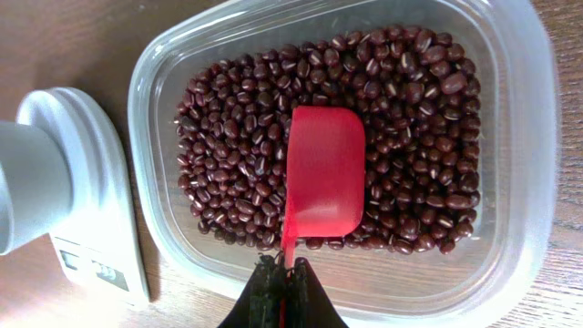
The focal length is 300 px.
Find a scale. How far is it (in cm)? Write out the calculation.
Location: (94, 235)
Edges: (56, 88), (117, 298)
Size in pixels = sqrt((117 - 56)^2 + (298 - 88)^2) = 219 px
Physical size: about 21.5 cm
Depth = focal length * physical size / size in pixels = 300 * 21.5 / 219 = 29.5 cm
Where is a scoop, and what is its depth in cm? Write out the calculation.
Location: (324, 204)
Edges: (287, 185), (363, 190)
Size in pixels = sqrt((363 - 287)^2 + (190 - 185)^2) = 76 px
Physical size: about 2.9 cm
Depth = focal length * physical size / size in pixels = 300 * 2.9 / 76 = 11.4 cm
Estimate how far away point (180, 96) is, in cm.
15.0
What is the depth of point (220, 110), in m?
0.144
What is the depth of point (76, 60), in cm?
30.4
